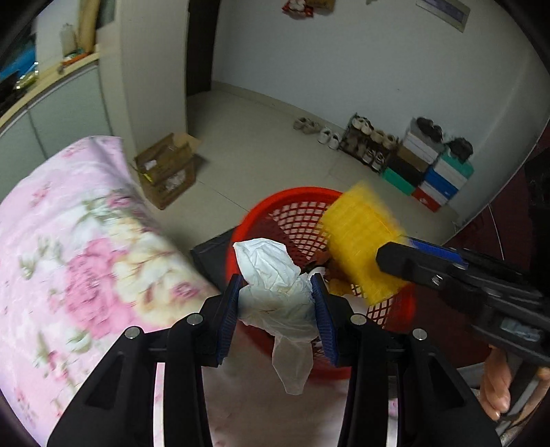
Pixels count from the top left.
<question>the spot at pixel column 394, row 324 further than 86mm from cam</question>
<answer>Yes</answer>
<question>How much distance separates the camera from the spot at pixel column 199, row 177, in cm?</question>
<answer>The spot at pixel column 199, row 177 sits about 111.9cm away.</answer>
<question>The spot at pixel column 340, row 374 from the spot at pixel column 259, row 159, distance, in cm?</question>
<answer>roughly 129.2cm</answer>
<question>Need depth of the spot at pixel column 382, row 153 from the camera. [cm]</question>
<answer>The camera is 138.7cm from the spot at pixel column 382, row 153.</answer>
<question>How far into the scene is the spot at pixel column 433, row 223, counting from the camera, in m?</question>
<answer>The spot at pixel column 433, row 223 sits about 1.319m away.</answer>
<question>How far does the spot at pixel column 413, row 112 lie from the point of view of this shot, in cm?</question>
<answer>Its depth is about 117.2cm.</answer>
